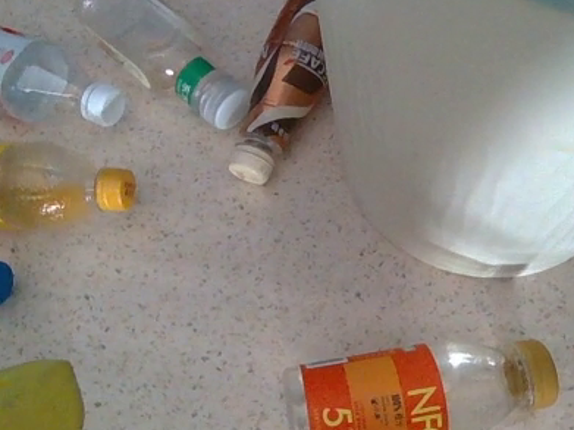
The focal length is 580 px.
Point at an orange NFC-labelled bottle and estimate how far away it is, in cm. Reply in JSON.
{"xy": [375, 407], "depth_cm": 30.6}
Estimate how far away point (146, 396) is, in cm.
36.6
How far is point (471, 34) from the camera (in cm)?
19.4
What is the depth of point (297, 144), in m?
0.464
